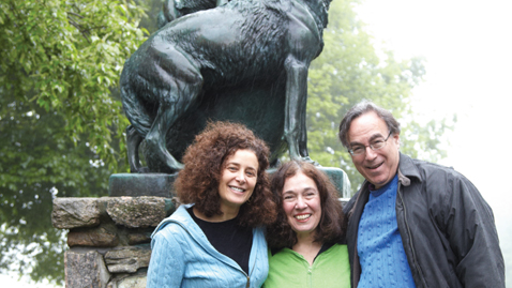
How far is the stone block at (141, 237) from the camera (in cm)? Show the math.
Edge pixels: (128, 235), (152, 232)
True size ≈ 12.0 cm
Size in pixels = √((152 - 128)² + (235 - 232)²) = 24 px
Focal length ≈ 610 px
Distance = focal length · true size / size in pixels = 610 · 12.0 / 24 = 305.0 cm
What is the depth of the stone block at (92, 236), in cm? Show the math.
Edge pixels: (67, 237), (117, 235)
True size ≈ 24.7 cm
Size in pixels = √((117 - 67)² + (237 - 235)²) = 50 px
Distance = focal length · true size / size in pixels = 610 · 24.7 / 50 = 301.3 cm
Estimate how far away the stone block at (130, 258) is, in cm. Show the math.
Edge pixels: (104, 262), (150, 257)
True size ≈ 22.4 cm
Size in pixels = √((150 - 104)² + (262 - 257)²) = 46 px
Distance = focal length · true size / size in pixels = 610 · 22.4 / 46 = 297.0 cm
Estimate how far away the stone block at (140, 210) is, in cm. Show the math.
Edge pixels: (105, 209), (175, 209)
True size ≈ 33.5 cm
Size in pixels = 175 - 105 = 70 px
Distance = focal length · true size / size in pixels = 610 · 33.5 / 70 = 291.9 cm
